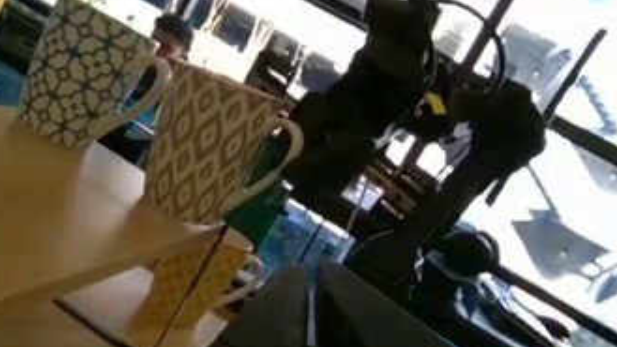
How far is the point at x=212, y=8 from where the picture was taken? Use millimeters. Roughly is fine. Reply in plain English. From the lens, the point at x=212, y=8 is about 3265 millimetres away.
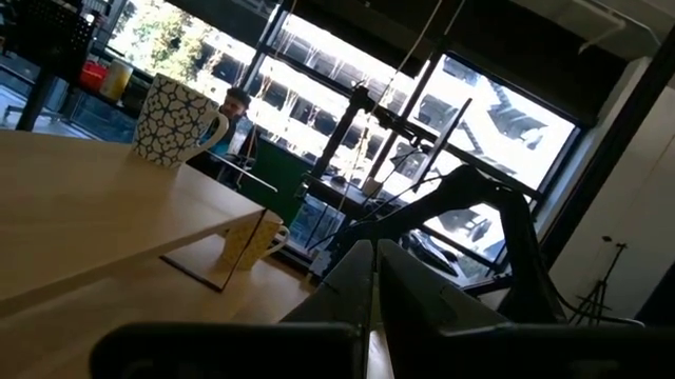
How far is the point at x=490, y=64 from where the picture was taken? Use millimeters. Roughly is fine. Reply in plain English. From the lens, the point at x=490, y=64 is about 2941 millimetres away.
